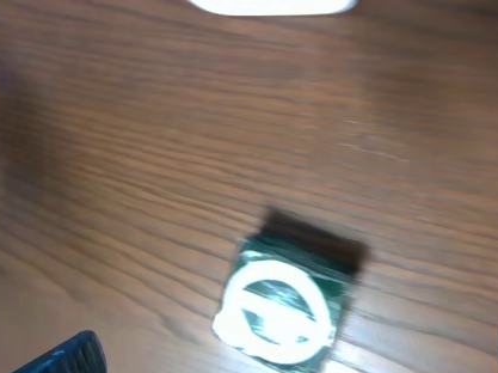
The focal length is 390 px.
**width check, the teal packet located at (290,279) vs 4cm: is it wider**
yep

